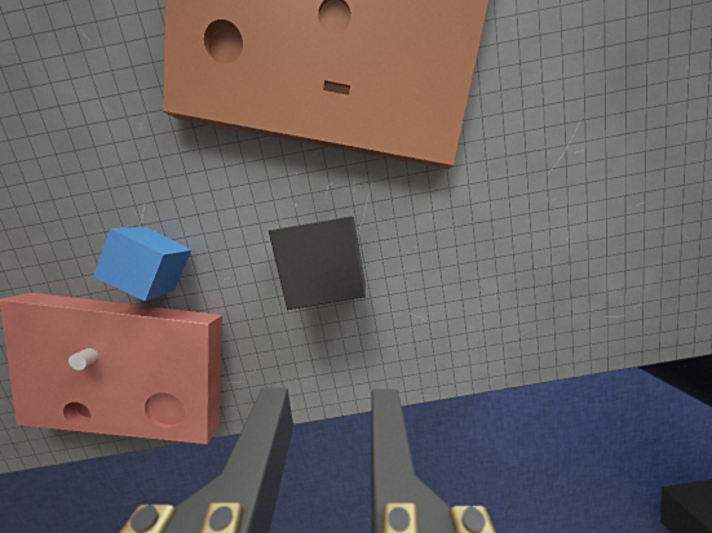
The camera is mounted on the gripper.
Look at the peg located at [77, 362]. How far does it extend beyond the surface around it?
about 1.1 centimetres
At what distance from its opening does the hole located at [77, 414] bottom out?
about 1.0 centimetres
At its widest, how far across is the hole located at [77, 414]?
about 2.0 centimetres
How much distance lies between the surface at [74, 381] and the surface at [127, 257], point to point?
about 11.3 centimetres
